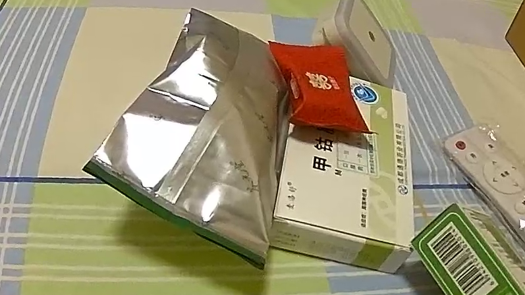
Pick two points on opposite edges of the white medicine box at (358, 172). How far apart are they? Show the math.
Physical size ~ 6.9 cm
Opposite edges: (284, 157), (411, 183)
Size in pixels = sqrt((411 - 284)**2 + (183 - 157)**2) = 130 px
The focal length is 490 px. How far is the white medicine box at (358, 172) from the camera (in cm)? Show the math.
Distance from the camera = focal length * physical size / size in pixels = 490 * 6.9 / 130 = 26.0 cm
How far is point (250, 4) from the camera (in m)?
0.38
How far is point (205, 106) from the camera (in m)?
0.21
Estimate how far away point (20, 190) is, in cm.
22.6
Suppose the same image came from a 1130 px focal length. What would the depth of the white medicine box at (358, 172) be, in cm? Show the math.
Distance from the camera = focal length * physical size / size in pixels = 1130 * 6.9 / 130 = 60.0 cm
